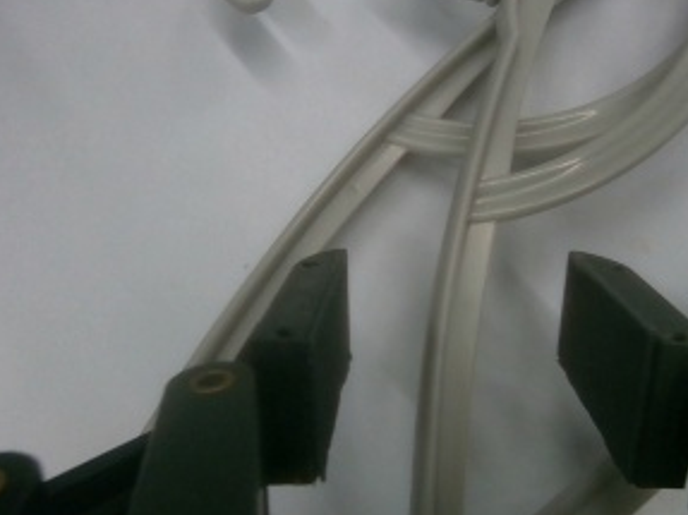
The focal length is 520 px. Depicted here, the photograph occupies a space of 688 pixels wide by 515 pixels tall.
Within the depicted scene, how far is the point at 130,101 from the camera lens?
0.157 meters

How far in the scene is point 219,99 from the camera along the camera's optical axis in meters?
0.151

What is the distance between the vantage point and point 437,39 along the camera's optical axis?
0.142m

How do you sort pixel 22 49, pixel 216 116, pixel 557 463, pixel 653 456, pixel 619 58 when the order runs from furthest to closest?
pixel 22 49 → pixel 216 116 → pixel 619 58 → pixel 557 463 → pixel 653 456

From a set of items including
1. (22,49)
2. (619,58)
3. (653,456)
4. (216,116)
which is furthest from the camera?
(22,49)

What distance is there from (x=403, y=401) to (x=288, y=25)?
4.35 inches

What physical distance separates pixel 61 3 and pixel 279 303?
0.485 feet

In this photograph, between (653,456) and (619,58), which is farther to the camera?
(619,58)

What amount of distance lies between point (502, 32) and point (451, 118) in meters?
0.023

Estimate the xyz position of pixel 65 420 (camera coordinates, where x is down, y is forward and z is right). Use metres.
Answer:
(0.039, 0.133, -0.066)

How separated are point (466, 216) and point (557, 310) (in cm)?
3.2

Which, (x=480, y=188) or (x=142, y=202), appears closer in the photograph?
(x=480, y=188)

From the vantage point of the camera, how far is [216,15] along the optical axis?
0.524ft

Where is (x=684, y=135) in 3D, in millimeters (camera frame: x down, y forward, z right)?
(-31, 120, 85)

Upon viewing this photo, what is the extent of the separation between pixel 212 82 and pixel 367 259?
71mm

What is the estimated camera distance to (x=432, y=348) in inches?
3.60

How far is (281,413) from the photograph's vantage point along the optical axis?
0.235 ft

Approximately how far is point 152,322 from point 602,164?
0.114 m

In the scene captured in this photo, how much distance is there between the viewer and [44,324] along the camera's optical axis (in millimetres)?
142

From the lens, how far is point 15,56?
170 millimetres

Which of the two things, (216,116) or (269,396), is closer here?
(269,396)

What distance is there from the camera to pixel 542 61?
0.133m

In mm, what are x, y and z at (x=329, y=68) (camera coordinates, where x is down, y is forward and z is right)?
(-53, 147, -4)
